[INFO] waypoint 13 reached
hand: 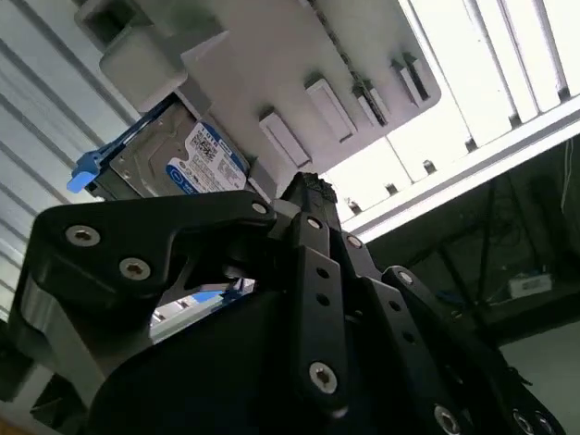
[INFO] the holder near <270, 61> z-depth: 28.3 centimeters.
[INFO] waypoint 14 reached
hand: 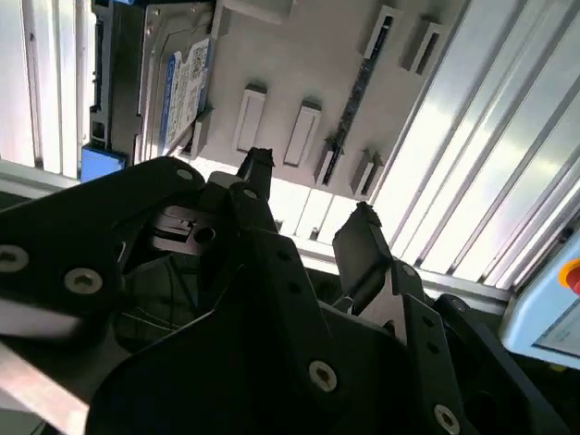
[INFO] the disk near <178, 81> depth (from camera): 20.5 centimeters.
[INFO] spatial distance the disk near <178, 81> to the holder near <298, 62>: 11.4 centimeters.
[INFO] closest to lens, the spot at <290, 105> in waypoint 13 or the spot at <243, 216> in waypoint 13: The spot at <243, 216> in waypoint 13.
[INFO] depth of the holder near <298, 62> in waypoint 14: 28.3 centimeters.
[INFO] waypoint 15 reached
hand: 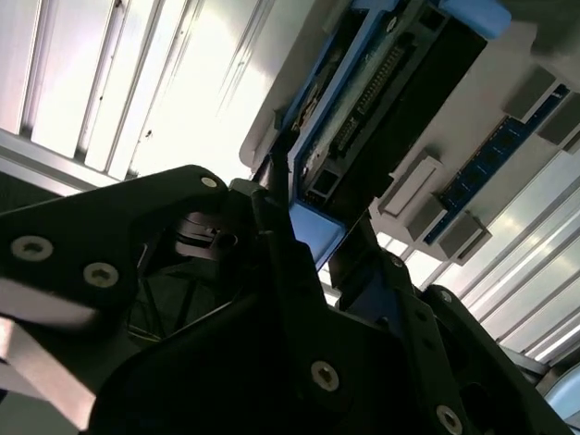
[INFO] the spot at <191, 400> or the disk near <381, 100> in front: The spot at <191, 400>.
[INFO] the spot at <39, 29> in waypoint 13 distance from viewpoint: 28.0 centimeters.
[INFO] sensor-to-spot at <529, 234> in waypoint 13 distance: 133.8 centimeters.
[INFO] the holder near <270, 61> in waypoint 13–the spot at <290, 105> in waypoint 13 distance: 3.7 centimeters.
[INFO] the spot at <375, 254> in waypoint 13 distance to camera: 139.8 centimeters.
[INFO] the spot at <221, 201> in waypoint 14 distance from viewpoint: 11.0 centimeters.
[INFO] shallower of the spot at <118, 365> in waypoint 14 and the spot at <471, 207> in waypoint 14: The spot at <118, 365> in waypoint 14.
